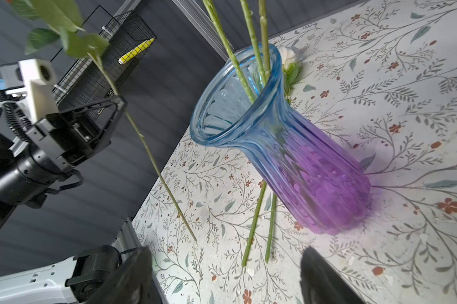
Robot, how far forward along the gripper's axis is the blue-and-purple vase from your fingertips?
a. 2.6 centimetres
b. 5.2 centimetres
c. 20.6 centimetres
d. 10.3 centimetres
d
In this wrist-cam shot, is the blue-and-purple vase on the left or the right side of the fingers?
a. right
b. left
a
